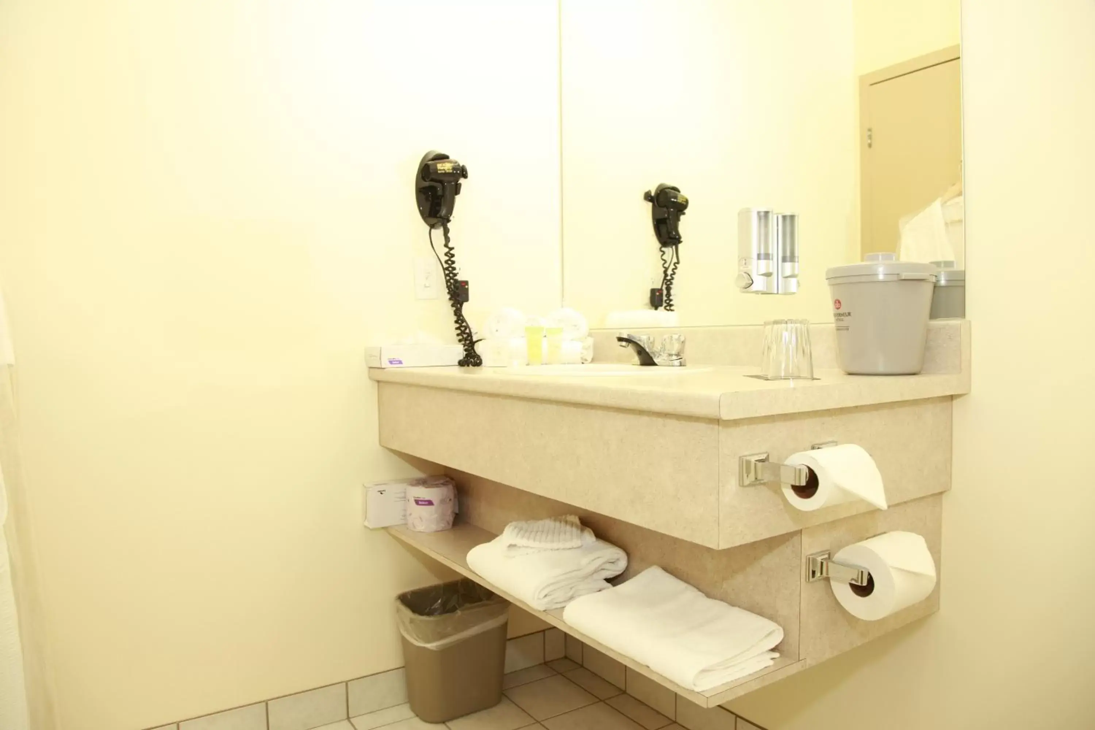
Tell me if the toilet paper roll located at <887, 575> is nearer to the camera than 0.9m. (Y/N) N
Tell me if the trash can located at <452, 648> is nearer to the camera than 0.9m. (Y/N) N
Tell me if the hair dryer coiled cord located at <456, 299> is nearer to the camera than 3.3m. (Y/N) Y
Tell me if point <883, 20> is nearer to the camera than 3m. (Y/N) Y
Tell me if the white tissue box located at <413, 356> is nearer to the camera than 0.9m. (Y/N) N
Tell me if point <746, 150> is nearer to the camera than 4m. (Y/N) Y
